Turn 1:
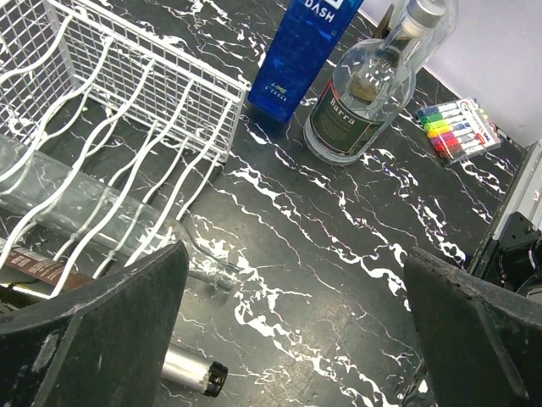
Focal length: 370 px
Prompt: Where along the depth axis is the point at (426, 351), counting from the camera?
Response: 11.8 centimeters

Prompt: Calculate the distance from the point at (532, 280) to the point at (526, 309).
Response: 47.8 centimeters

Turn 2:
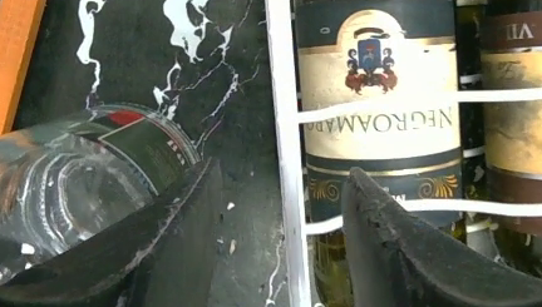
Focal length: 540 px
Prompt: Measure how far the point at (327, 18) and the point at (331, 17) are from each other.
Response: 0.2 centimeters

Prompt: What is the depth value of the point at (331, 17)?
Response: 22.0 centimeters

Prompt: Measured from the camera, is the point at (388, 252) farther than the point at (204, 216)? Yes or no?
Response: no

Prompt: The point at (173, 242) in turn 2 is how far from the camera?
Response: 9.3 centimeters

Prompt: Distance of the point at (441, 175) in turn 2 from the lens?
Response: 23.0 centimeters

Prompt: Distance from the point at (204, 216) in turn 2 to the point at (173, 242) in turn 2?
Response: 2.7 centimeters

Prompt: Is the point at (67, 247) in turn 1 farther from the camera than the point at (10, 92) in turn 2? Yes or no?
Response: yes

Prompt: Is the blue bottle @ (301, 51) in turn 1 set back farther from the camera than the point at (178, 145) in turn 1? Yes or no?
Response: no

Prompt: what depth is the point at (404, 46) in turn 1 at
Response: 35.4 centimeters

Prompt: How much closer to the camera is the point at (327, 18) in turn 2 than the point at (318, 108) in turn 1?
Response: 23.4 centimeters

